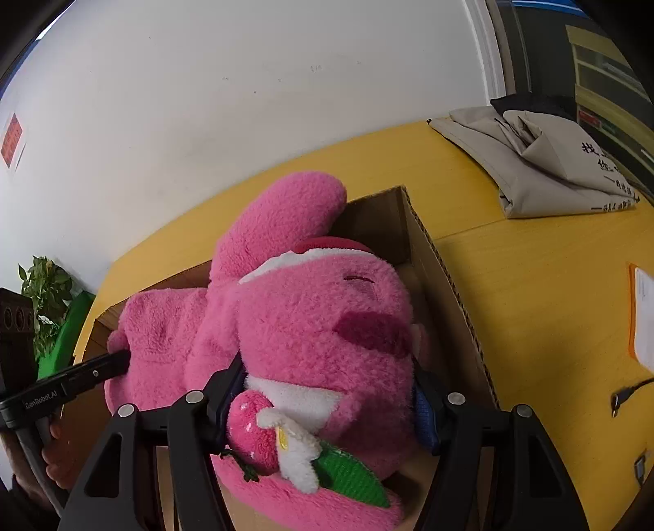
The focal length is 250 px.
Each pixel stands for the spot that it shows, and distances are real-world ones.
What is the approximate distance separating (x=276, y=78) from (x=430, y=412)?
565mm

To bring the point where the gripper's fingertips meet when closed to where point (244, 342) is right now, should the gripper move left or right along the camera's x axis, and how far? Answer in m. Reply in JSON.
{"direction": "left", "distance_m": 0.031}

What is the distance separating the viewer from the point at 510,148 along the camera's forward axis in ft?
0.776

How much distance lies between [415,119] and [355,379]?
0.594m

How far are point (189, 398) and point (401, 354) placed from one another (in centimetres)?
7.6

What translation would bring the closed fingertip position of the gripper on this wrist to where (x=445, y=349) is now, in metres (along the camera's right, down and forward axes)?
(0.086, 0.013, 0.031)

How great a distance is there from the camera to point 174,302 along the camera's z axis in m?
0.166

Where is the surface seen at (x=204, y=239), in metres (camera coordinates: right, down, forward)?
(-0.226, -0.079, 0.436)

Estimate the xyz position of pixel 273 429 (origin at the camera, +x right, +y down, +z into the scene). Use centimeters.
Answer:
(-1.4, 4.1, 6.0)

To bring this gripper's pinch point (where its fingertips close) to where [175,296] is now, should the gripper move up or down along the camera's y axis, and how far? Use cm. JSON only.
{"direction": "up", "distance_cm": 2.5}

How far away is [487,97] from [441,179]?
406 mm

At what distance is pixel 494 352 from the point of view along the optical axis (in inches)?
6.12

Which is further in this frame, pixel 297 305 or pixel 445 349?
pixel 445 349

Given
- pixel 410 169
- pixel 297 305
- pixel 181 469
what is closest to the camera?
pixel 181 469

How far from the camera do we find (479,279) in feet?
0.646

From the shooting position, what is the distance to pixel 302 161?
1.621 feet

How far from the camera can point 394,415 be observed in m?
0.076

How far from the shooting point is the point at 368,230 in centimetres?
19.9

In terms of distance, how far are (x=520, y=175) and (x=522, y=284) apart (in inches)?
5.81

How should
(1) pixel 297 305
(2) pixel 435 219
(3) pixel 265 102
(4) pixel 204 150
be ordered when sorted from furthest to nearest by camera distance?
(4) pixel 204 150 > (3) pixel 265 102 > (2) pixel 435 219 > (1) pixel 297 305

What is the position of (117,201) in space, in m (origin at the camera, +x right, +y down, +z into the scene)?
(-0.596, -0.230, 0.518)

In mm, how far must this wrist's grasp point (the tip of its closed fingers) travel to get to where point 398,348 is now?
52

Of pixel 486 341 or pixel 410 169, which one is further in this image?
pixel 410 169

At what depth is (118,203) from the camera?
0.522 meters

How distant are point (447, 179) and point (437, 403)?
318mm

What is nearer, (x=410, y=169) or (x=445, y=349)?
(x=445, y=349)

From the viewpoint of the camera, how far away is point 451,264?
8.60 inches
